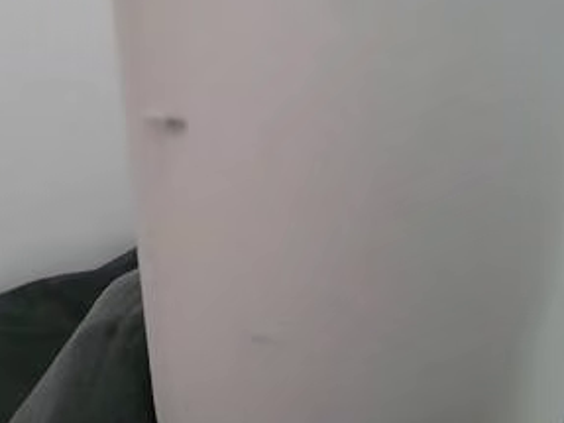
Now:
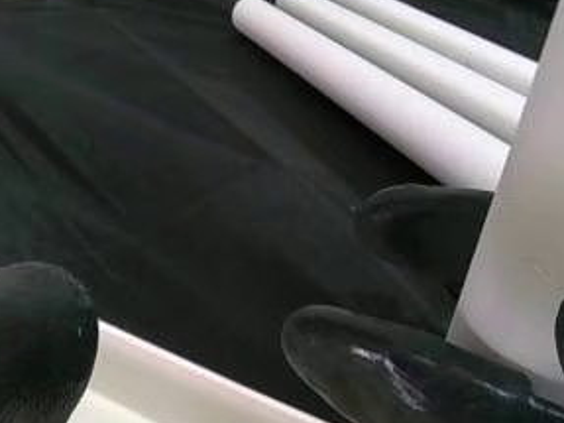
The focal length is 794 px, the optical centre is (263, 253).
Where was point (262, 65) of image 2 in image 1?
hidden
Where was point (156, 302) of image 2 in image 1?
out of view
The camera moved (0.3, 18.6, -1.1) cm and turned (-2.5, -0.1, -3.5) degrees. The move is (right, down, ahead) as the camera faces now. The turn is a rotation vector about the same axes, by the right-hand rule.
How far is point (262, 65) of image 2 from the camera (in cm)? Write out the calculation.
Same point in image 1: hidden, so can't triangulate
Depth ≈ 50.6 cm
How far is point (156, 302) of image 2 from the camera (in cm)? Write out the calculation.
Same point in image 1: out of view, so can't triangulate
Depth ≈ 33.2 cm
